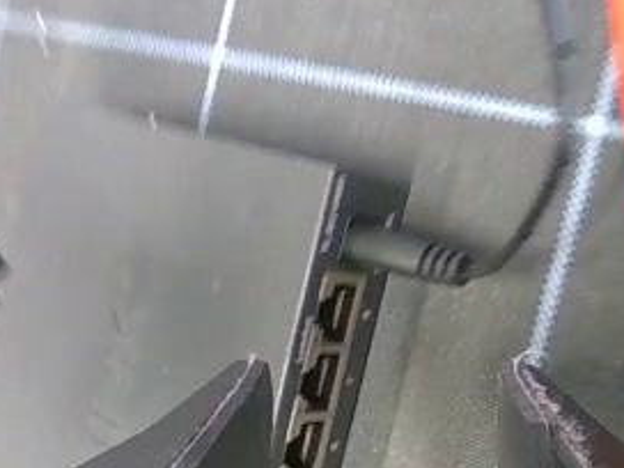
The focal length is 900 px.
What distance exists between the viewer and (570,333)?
159mm

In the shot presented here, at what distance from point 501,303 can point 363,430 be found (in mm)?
42

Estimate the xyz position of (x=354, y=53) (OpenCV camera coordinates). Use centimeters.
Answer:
(1.0, -3.9, 19.9)

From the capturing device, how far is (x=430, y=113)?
18.5 centimetres

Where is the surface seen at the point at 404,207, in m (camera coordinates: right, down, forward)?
(0.019, -0.005, 0.186)

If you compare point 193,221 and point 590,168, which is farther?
point 193,221

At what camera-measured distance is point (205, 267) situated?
188mm

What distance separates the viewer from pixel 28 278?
0.235m

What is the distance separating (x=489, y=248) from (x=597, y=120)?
0.031 metres

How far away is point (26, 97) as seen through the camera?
28.2 centimetres

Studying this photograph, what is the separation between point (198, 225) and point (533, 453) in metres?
0.095

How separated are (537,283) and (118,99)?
0.137m

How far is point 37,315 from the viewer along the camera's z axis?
230 millimetres

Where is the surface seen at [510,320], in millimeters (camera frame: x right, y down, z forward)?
(38, 16, 167)

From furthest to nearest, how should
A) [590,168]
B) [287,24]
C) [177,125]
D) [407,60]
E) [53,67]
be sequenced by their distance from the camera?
1. [53,67]
2. [177,125]
3. [287,24]
4. [407,60]
5. [590,168]

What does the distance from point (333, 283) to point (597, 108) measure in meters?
0.059

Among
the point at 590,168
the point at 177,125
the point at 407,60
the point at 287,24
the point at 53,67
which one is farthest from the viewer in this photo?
the point at 53,67

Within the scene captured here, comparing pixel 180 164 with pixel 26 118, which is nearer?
pixel 180 164

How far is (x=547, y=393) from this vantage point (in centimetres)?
13.1

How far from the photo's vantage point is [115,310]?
0.207 meters

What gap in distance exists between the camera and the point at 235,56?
22.4 centimetres

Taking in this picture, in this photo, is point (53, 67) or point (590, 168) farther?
point (53, 67)

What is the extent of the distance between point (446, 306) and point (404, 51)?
0.055m
